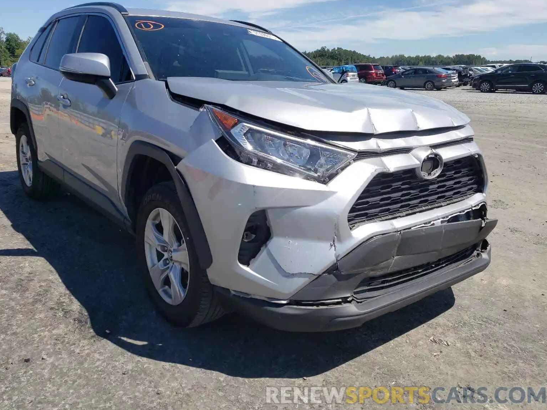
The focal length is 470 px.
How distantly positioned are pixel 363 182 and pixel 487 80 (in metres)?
29.3

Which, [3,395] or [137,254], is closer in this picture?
[3,395]

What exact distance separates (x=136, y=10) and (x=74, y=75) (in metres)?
0.87

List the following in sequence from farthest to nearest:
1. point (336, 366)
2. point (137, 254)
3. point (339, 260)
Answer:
point (137, 254) > point (336, 366) > point (339, 260)

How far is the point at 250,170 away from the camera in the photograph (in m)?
2.10

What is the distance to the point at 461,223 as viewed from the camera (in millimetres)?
2522

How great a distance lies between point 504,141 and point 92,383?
9488 millimetres

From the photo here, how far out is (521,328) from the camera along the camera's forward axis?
2.87 metres

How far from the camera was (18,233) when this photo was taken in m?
4.16

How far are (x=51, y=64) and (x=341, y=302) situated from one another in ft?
11.8

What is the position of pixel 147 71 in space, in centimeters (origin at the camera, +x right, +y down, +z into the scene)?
(-78, -83, 293)

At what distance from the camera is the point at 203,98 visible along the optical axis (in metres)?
2.40

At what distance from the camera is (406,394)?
7.48 feet

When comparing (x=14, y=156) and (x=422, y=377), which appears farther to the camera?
(x=14, y=156)

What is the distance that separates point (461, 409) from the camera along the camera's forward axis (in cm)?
218

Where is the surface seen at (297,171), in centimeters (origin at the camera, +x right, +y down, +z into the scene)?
(11, -15, 211)

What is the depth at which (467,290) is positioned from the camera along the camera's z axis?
3360 mm

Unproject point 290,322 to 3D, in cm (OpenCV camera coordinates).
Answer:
(8, 54, 216)

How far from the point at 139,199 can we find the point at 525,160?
6930 mm

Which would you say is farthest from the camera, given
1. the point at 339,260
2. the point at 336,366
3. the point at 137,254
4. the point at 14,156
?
the point at 14,156

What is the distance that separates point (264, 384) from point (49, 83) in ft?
10.7

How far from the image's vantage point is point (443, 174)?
8.33ft

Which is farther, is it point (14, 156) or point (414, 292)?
point (14, 156)
